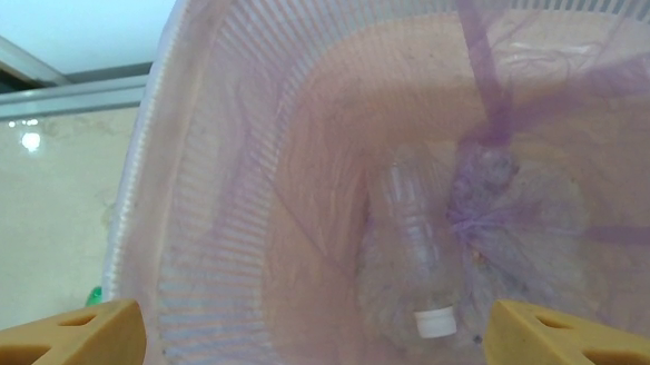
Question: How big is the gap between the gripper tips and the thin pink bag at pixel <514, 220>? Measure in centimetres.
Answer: ~34.4 centimeters

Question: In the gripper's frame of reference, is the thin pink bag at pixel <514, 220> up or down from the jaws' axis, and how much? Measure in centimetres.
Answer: down 14.8 centimeters

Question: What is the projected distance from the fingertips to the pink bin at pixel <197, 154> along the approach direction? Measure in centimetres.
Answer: ~9.6 centimeters

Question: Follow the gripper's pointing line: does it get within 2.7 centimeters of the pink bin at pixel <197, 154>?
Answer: no

